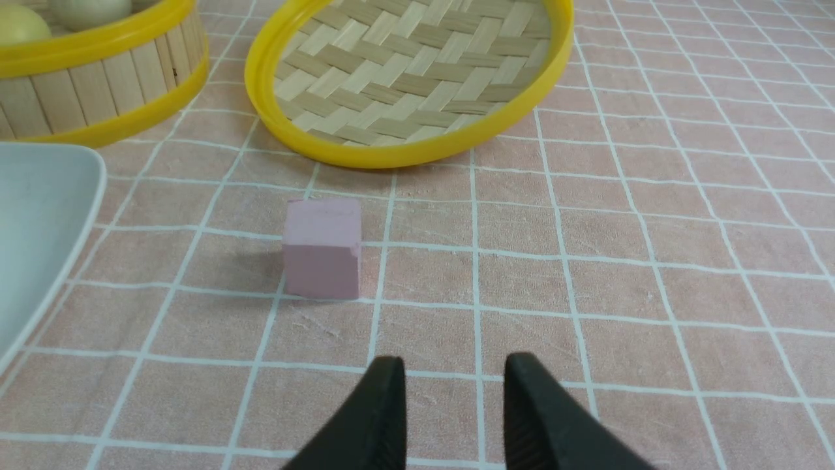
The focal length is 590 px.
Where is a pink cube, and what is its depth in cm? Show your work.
Position in the image: (323, 232)
Edges: (321, 199), (321, 297)
Span in pixels = 297 − 199 = 98 px
Actual span ≈ 4.7 cm
Depth = focal length × actual span / span in pixels = 590 × 4.7 / 98 = 28.3 cm
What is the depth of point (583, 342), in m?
0.28
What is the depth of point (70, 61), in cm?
32.8
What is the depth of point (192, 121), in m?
0.39
